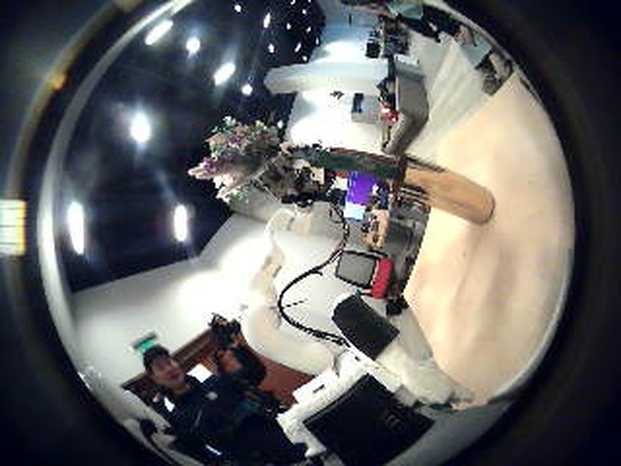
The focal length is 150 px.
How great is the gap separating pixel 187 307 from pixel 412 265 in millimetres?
3148

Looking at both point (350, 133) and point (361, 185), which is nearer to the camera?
point (361, 185)

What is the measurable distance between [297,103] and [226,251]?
473.9 cm

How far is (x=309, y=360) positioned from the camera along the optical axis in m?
0.303

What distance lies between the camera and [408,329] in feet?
4.027

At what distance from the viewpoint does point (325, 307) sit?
1901 mm

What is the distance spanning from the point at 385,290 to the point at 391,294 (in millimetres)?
241

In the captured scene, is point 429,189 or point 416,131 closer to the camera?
point 429,189

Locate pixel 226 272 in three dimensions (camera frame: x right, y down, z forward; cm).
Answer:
(-137.4, 74.1, 226.6)

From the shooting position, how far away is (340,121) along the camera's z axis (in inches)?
139.67

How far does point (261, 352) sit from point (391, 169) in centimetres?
56.0

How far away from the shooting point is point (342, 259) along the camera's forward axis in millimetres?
2003

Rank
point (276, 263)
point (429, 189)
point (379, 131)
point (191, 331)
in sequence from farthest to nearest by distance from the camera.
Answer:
point (379, 131) → point (191, 331) → point (276, 263) → point (429, 189)

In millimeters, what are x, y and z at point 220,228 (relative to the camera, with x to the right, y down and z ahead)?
(-1997, -31, 3110)

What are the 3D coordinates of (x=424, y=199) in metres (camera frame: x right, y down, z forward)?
(0.266, -0.069, 0.273)

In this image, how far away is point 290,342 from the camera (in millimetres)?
333

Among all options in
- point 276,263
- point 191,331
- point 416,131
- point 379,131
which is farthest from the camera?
point 379,131

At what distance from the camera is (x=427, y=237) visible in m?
0.523

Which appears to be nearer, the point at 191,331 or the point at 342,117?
the point at 191,331

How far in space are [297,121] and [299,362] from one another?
5129 mm

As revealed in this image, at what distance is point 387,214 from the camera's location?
121.1cm

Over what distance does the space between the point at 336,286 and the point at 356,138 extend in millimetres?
3771

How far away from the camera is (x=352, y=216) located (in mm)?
2133
